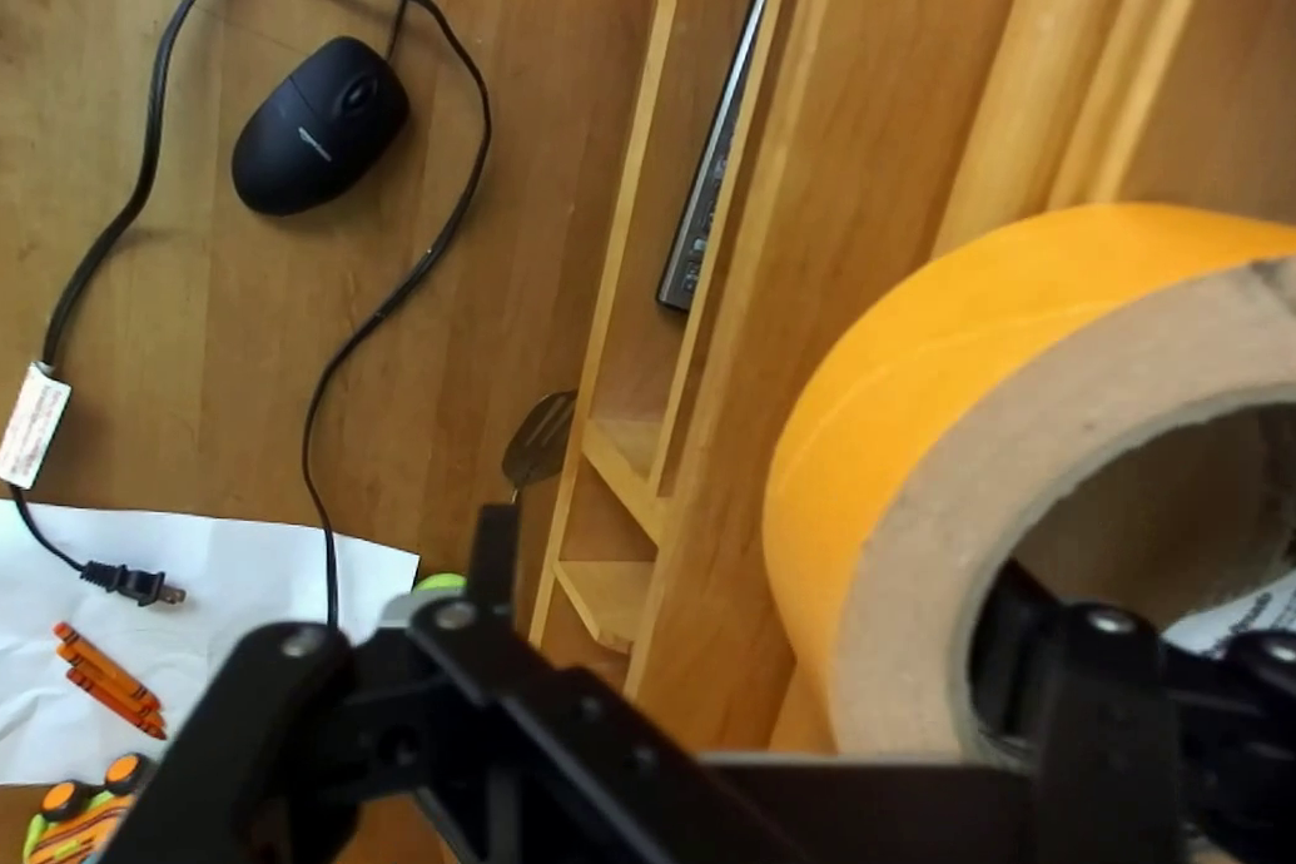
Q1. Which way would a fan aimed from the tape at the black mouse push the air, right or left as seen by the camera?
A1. left

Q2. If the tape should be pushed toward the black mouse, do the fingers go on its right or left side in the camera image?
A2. right

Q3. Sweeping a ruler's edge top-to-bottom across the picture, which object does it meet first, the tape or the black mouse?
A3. the black mouse

